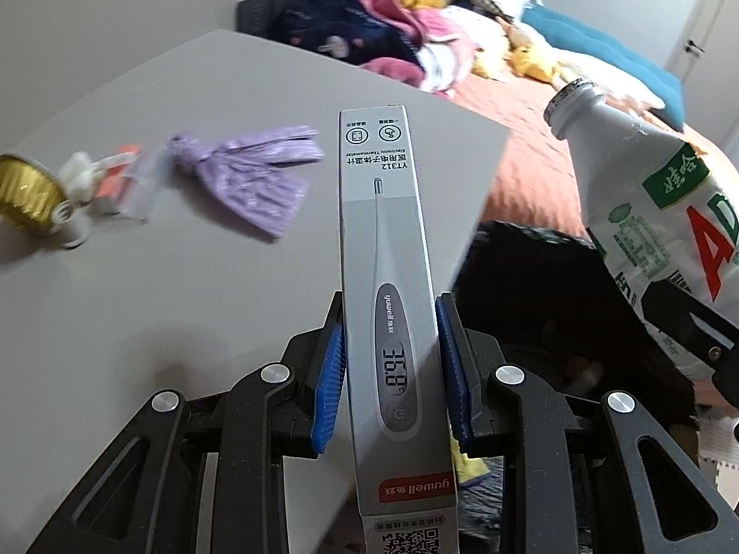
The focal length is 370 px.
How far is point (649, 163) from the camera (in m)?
0.12
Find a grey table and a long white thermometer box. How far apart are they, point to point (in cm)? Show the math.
Grey table: pixel (97, 321), depth: about 17.7 cm
Long white thermometer box: pixel (388, 273), depth: about 10.7 cm
Offset in the image plane: about 20.2 cm
Depth offset = 17.7 - 10.7 = 7.0 cm
Straight-line distance = sqrt(offset in the image plane^2 + depth offset^2) = sqrt(20.2^2 + 7.0^2) = 21.4 cm
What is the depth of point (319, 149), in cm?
32.5
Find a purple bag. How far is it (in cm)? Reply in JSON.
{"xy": [257, 178], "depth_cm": 27.6}
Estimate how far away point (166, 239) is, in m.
0.23
